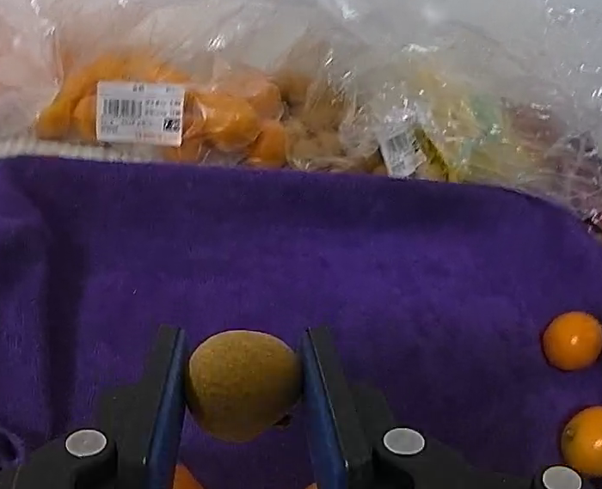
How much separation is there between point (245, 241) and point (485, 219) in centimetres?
15.5

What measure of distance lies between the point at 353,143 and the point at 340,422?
0.801 ft

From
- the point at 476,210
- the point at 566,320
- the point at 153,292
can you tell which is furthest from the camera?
the point at 476,210

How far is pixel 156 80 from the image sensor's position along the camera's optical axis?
29.3cm

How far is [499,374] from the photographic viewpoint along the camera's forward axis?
24.9 centimetres

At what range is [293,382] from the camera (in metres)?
0.11

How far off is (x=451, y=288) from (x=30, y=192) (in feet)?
0.74

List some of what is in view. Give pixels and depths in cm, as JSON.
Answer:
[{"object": "brown kiwi", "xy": [242, 383], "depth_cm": 10.5}, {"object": "purple towel", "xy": [337, 248], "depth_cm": 28.9}]

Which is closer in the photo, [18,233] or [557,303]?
[18,233]

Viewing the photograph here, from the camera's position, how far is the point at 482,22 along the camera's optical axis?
9.92 inches

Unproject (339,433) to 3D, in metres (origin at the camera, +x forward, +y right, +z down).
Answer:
(0.084, 0.007, 0.031)

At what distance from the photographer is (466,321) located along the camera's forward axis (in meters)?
0.27

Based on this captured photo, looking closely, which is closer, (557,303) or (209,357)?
(209,357)

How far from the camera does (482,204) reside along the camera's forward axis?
0.32 meters

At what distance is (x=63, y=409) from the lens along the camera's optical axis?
177 millimetres

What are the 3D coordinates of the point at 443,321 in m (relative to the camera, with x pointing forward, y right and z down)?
(0.268, 0.074, 0.041)

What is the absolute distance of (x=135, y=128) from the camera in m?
0.30

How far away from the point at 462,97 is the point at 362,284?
0.13 meters
